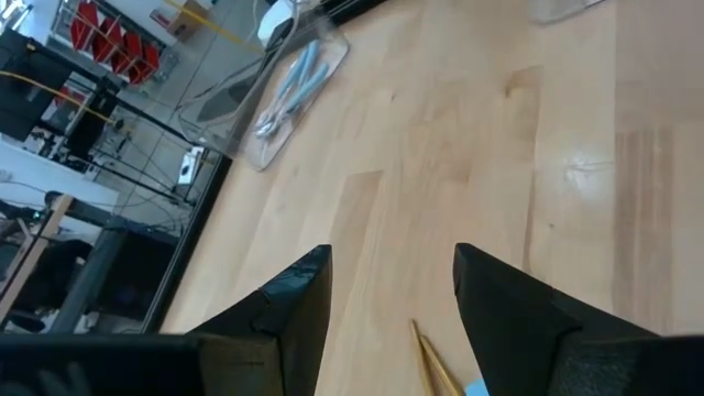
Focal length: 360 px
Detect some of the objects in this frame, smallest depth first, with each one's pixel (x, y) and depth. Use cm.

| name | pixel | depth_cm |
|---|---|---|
| wooden chopstick | [416, 340] | 24.2 |
| light blue object | [306, 90] | 52.6 |
| light blue object | [310, 55] | 56.7 |
| light blue object | [293, 75] | 57.8 |
| clear plastic container | [251, 114] | 63.1 |
| white power strip | [191, 158] | 343.3 |

